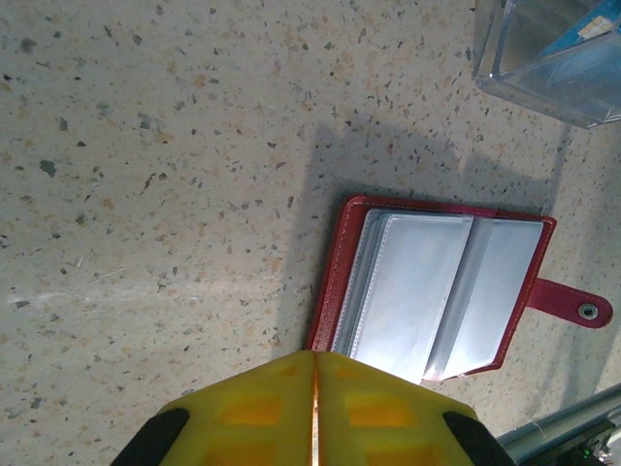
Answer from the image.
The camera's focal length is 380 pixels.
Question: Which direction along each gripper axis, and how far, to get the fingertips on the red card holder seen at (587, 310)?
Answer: You'd move 17.0 centimeters to the right, 7.6 centimeters down and 12.2 centimeters forward.

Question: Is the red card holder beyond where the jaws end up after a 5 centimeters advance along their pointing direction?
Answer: yes

